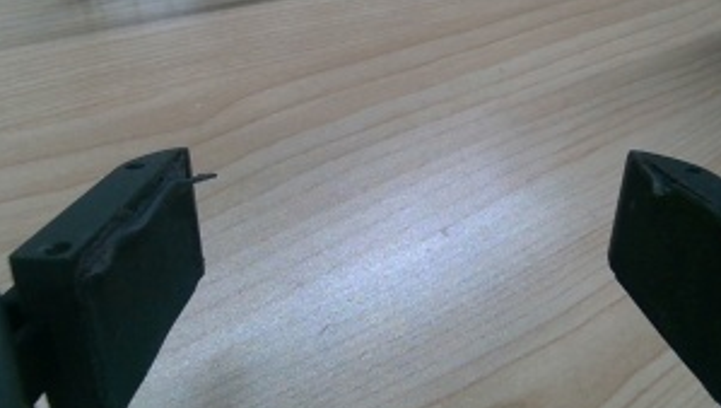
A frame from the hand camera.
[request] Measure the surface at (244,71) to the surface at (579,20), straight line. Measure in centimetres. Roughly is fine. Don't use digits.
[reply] Sixteen centimetres.
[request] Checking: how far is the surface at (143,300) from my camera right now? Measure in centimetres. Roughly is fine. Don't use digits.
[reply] Eight centimetres.
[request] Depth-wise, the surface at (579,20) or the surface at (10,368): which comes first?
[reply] The surface at (10,368).
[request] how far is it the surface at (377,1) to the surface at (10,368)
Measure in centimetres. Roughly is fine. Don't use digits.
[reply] Twenty centimetres.
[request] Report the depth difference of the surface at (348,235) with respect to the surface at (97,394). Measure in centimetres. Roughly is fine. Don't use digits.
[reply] Nine centimetres.
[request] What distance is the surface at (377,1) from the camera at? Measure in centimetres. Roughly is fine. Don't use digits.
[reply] Twenty-two centimetres.
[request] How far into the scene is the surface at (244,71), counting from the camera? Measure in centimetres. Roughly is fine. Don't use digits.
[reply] Nineteen centimetres.
